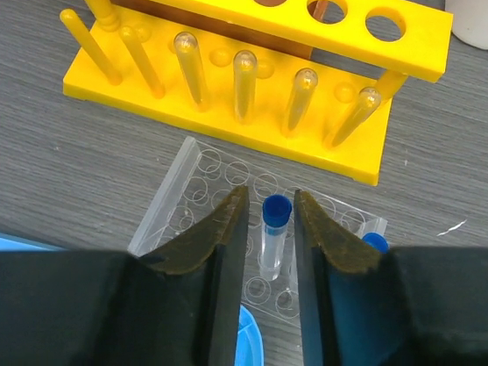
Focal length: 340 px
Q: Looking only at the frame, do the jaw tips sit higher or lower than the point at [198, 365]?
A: higher
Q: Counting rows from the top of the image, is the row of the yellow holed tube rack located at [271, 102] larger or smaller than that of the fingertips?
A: smaller
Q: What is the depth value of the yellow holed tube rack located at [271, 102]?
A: about 24.4 cm
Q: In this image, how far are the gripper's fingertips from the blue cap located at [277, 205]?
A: about 0.6 cm
